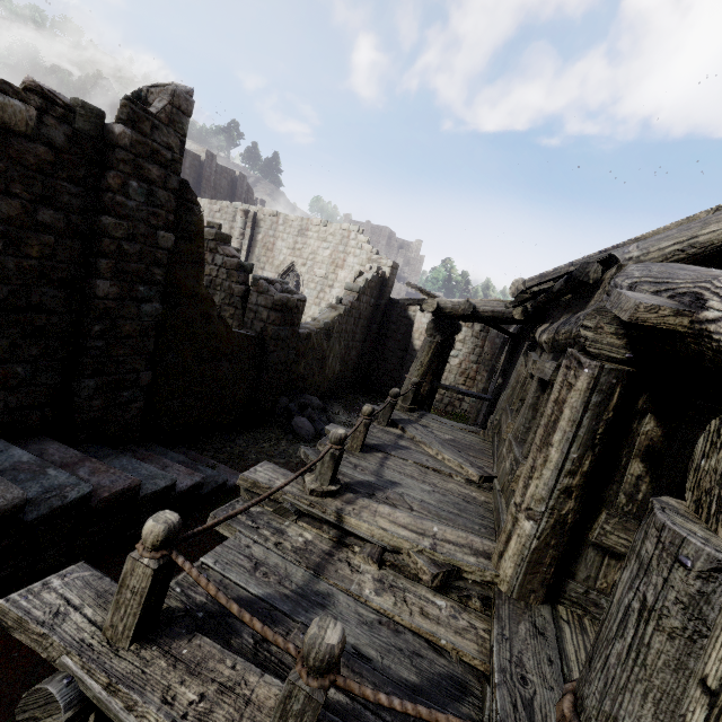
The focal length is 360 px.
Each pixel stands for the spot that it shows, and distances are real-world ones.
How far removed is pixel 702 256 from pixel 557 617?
135 inches

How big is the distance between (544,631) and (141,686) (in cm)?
288

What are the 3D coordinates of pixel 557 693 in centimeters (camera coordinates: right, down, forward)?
(134, 226, 246)

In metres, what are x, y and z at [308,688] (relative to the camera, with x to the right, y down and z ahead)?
(-0.24, 1.49, 1.64)

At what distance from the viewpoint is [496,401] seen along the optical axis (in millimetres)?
10016

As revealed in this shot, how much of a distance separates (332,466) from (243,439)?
24.0 feet

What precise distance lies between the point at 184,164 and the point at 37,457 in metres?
30.8

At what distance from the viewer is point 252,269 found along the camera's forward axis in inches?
499

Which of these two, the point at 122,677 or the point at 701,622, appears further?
the point at 122,677

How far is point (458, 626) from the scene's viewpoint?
2.98m

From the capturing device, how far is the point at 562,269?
3758 mm

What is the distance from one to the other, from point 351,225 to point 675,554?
21249 millimetres

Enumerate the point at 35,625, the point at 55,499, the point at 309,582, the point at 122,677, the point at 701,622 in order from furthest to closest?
the point at 55,499 → the point at 309,582 → the point at 35,625 → the point at 122,677 → the point at 701,622

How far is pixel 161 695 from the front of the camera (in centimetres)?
188

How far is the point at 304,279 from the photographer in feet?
72.4

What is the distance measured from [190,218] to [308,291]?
14274 millimetres

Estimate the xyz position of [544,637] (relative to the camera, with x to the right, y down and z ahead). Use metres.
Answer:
(1.46, 2.20, 2.87)

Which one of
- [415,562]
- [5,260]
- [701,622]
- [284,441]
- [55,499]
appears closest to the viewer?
[701,622]

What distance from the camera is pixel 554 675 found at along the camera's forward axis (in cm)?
258

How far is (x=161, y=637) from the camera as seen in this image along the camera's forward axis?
2.20 m

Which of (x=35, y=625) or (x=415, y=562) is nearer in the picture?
(x=35, y=625)

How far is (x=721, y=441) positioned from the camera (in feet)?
5.11

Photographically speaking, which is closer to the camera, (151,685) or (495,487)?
(151,685)
